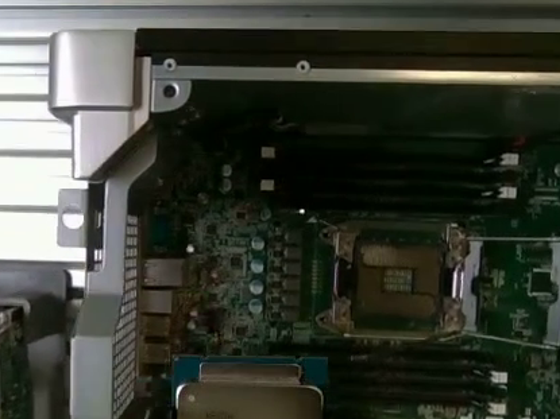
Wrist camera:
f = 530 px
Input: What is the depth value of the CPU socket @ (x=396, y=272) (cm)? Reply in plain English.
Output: From where the picture was taken, the CPU socket @ (x=396, y=272) is about 34.8 cm away.
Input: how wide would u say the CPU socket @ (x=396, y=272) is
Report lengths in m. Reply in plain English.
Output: The CPU socket @ (x=396, y=272) measures 0.082 m across.
